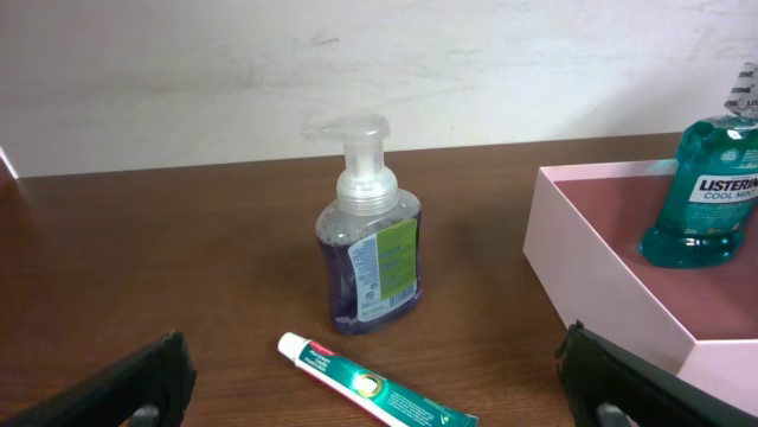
How far should the hand move laterally to line up with the teal mouthwash bottle seen at <693, 239>?
right 0.271 m
How far should the hand move laterally to line up with the soap pump bottle seen at <370, 221>?
left 0.006 m
How far should the hand move laterally to line up with the toothpaste tube?
right 0.009 m
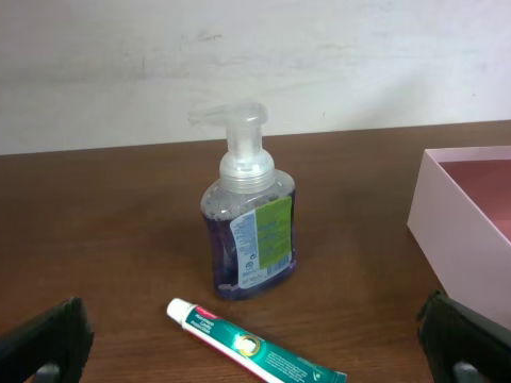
How far should the hand move laterally to line up with the shallow white-walled box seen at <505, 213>?
right 0.267 m
How far should the hand move laterally to line up with the toothpaste tube?
right 0.009 m
How far should the hand move laterally to line up with the soap pump bottle?
left 0.006 m
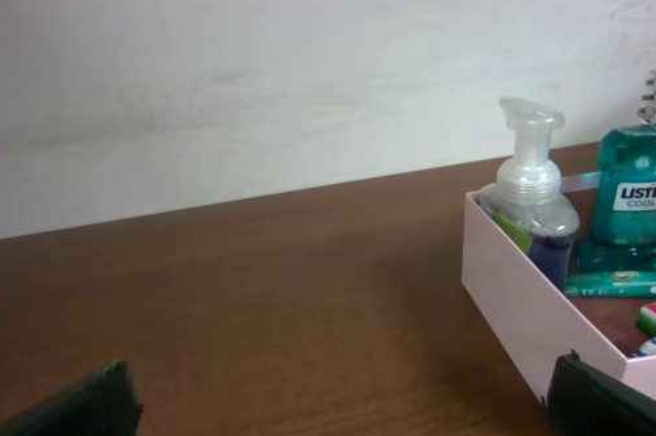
How far should the hand move laterally to line up with the teal mouthwash bottle seen at <655, 152>?
right 0.228 m
How far should the hand move laterally to line up with the toothpaste tube seen at <623, 283>?
right 0.229 m
